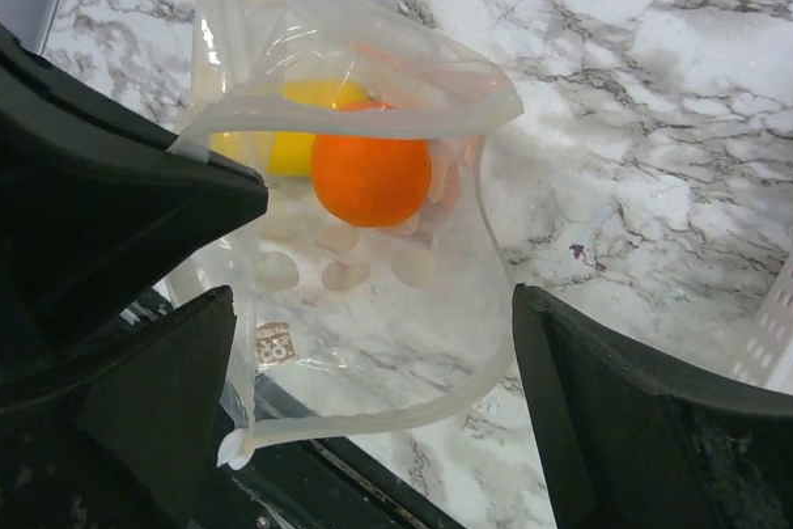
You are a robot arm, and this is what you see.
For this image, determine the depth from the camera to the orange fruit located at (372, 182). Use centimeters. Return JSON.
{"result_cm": 28.7}
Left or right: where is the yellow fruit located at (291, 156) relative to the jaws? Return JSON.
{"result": "left"}
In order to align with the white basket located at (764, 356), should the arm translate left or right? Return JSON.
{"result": "right"}
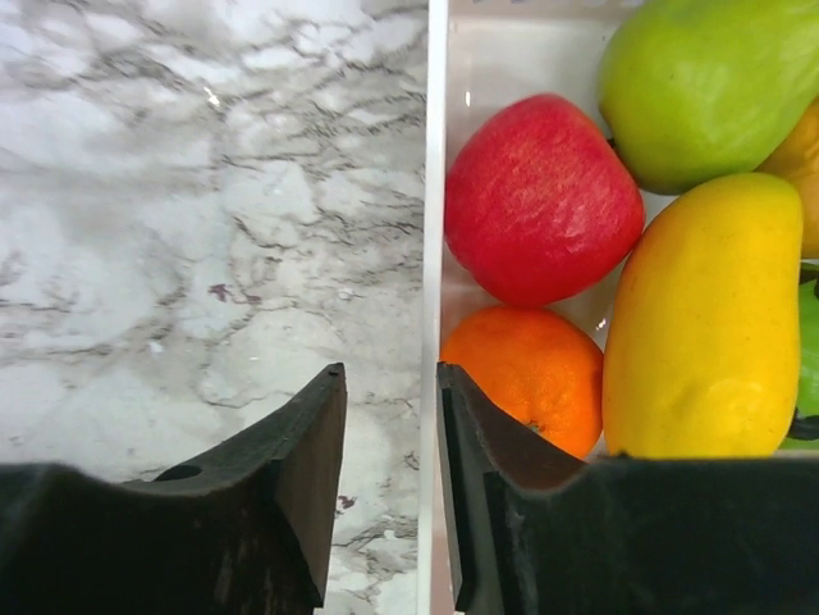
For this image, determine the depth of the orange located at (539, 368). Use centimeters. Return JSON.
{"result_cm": 18.8}
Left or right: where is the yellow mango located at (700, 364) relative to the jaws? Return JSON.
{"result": "right"}
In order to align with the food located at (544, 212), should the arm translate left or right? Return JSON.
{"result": "right"}
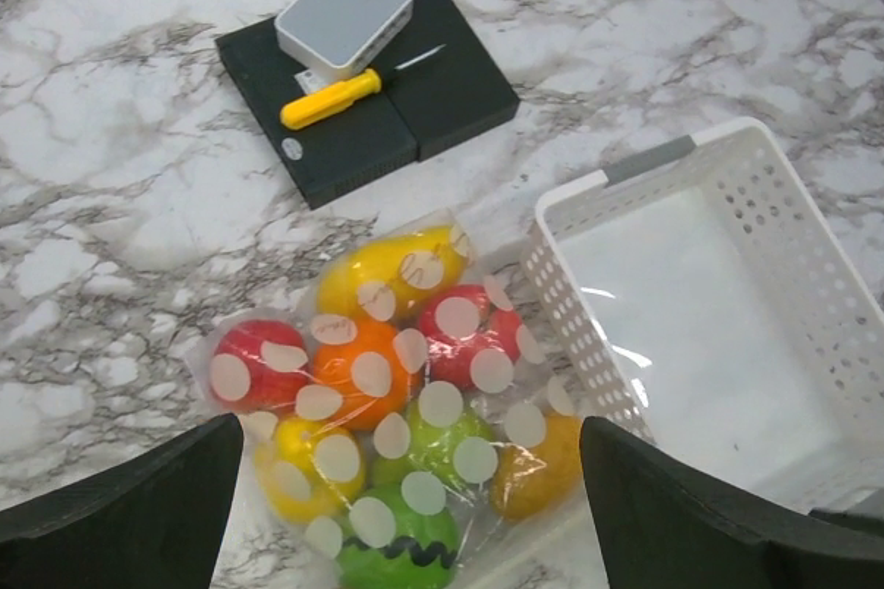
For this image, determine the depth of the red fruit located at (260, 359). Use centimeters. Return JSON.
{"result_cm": 35.1}
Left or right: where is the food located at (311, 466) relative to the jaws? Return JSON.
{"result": "left"}
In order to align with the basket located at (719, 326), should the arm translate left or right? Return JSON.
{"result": "right"}
